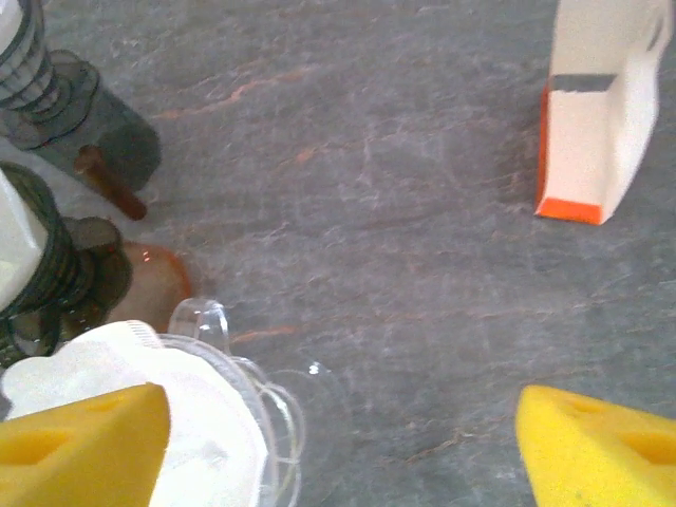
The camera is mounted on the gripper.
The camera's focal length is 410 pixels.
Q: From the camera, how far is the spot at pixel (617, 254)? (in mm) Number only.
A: 331
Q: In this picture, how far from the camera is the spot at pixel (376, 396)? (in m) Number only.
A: 0.325
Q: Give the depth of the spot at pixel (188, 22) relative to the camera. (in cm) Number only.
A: 48.5
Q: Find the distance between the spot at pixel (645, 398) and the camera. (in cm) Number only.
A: 29.7
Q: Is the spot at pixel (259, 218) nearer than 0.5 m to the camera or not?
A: Yes.
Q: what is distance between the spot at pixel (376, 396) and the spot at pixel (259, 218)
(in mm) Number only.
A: 191
